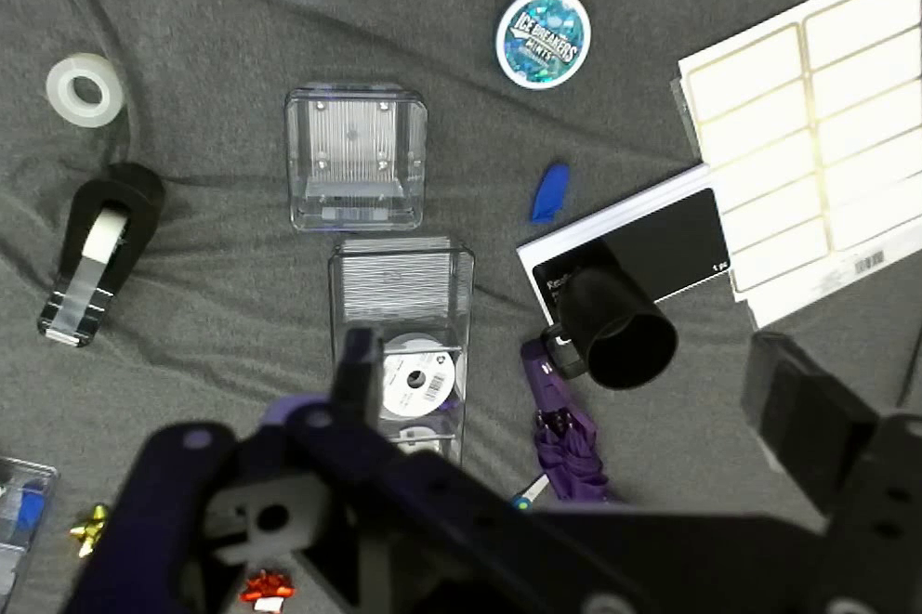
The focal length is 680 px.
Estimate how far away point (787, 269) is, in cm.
73.7
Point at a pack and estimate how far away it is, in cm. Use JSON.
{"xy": [665, 233], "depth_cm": 68.1}
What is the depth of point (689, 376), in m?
0.79
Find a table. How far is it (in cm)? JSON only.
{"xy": [238, 29], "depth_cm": 53.8}
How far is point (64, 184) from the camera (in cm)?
57.5
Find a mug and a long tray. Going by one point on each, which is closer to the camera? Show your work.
Mug: at (614, 313), depth ≈ 58.7 cm
Long tray: at (398, 288), depth ≈ 67.1 cm
Comparison: 58.7 < 67.1
Closer to the camera: mug
